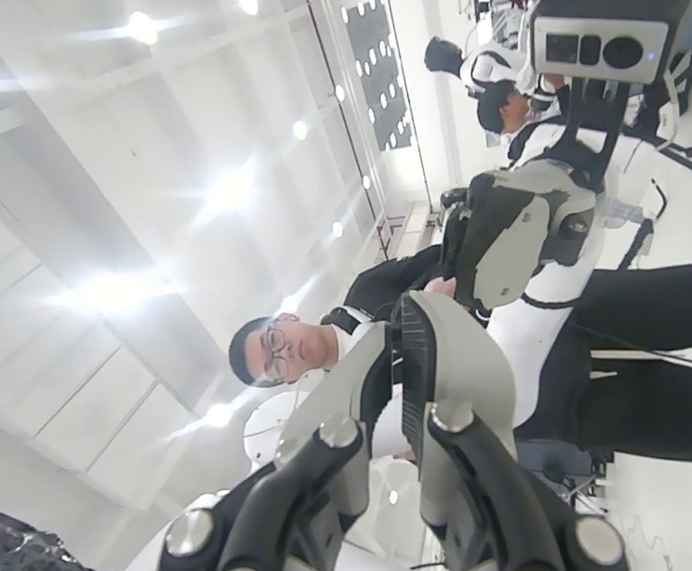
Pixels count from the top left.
Which lies at a shorter distance from the camera: the spot at (94, 162) or the spot at (452, 433)?
Answer: the spot at (452, 433)
I'd like the distance from the camera to the spot at (46, 348). I need it in metres.
Answer: 3.46 m
Is distance camera to the spot at (342, 144) smaller than 3 m? Return a boolean.
Answer: false
Can you tell how far the spot at (23, 295) is from the camera in metres?
Answer: 3.39 m
i need the depth for the spot at (325, 405)
I need it in metres.
Answer: 0.10 m
How far off is the spot at (88, 398) from whoever took this picture in metres?
Answer: 3.66 m
need distance the spot at (23, 295) to the spot at (88, 398)
I need it in metres.
Answer: 0.96 m
Distance between the spot at (342, 144) and the spot at (46, 348) please
I need it in metres.
Answer: 4.90 m
